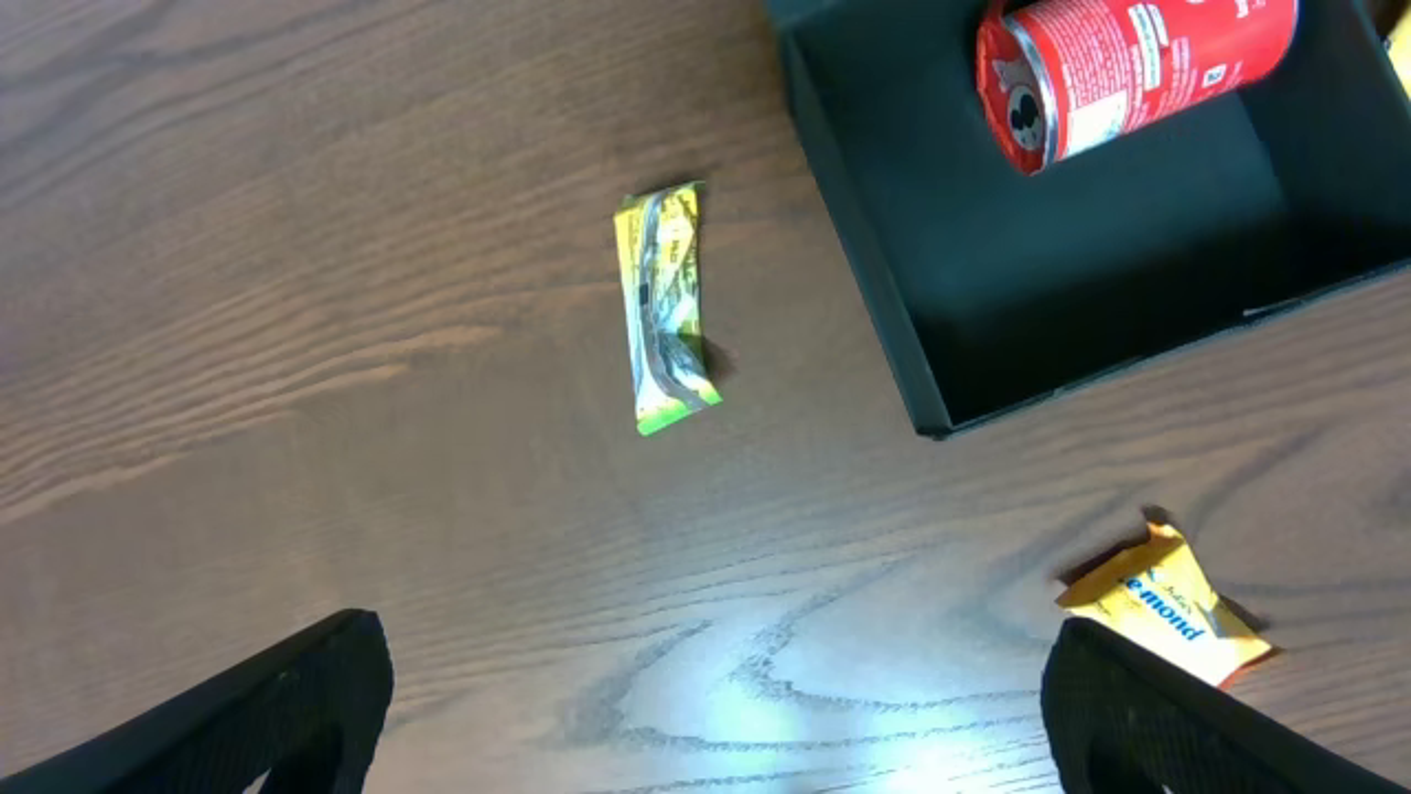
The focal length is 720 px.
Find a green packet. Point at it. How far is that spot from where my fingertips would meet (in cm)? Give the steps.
Where the fingertips would meet: pixel (703, 651), depth ~ 9.5 cm
Green packet: pixel (658, 217), depth ~ 34.8 cm
Forward = object depth - fingertip depth = 34.8 - 9.5 = 25.3 cm
Right of the fingertips ~ -2.5 cm
Down from the fingertips ~ -12.1 cm
Straight-line distance = sqrt(forward**2 + right**2 + down**2) = sqrt(25.3**2 + (-2.5)**2 + (-12.1)**2) = 28.2 cm
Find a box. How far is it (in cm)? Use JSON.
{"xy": [1046, 276], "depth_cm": 34.6}
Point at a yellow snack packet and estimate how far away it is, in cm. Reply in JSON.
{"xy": [1143, 594], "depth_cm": 31.3}
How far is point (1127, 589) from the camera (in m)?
0.32
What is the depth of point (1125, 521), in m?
0.34
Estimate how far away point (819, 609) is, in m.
0.36
